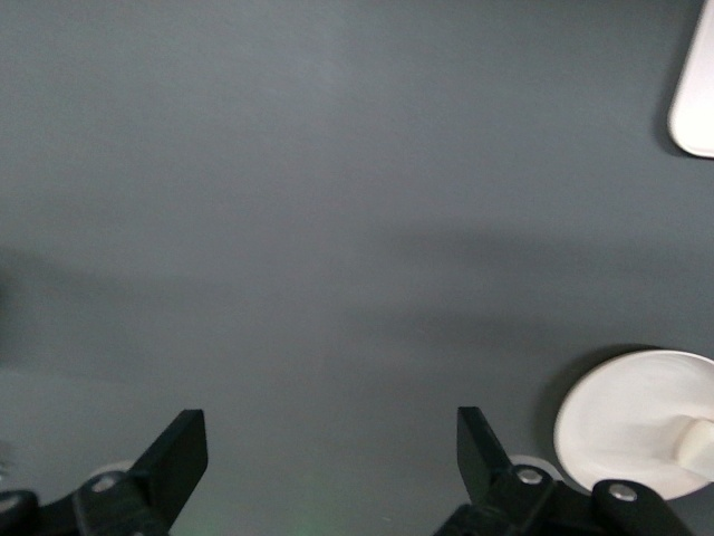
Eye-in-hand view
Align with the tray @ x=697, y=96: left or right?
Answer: right
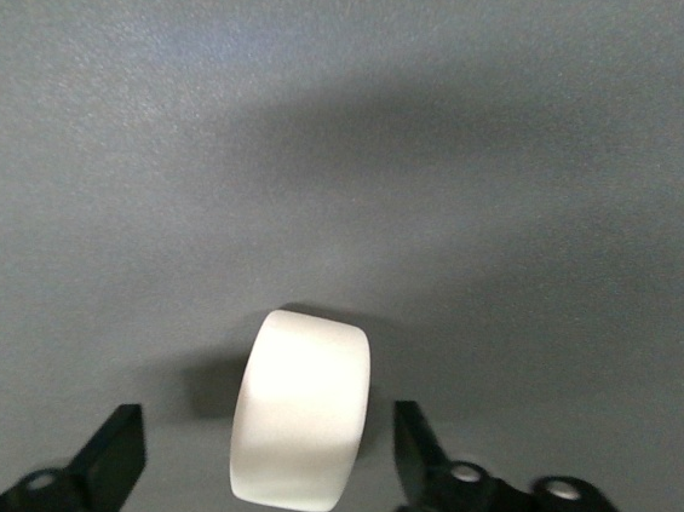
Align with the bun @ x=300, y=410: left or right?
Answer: right
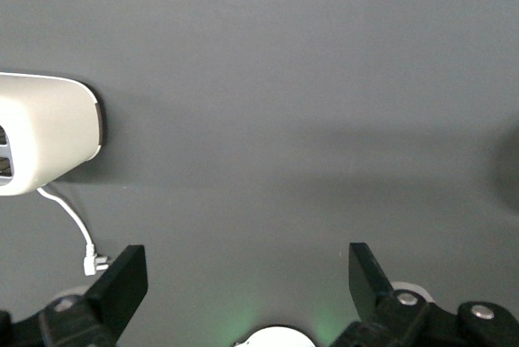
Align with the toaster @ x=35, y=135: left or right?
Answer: left
